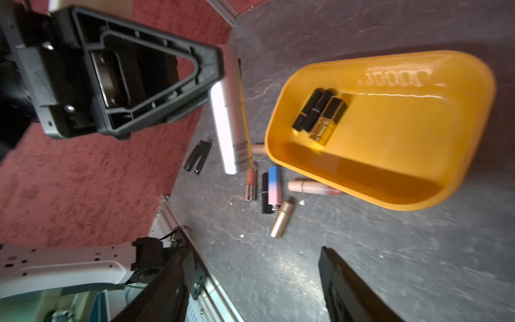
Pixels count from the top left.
**Question:** To grab the gold cylinder seen at [287, 207], should the operator jog the gripper to the right or left, as seen in the camera image?
**Answer:** right

**Question:** If the right side of the image is trimmed away right up to the gripper, is the gold cylinder seen at [287, 207] removed?
**Answer:** yes

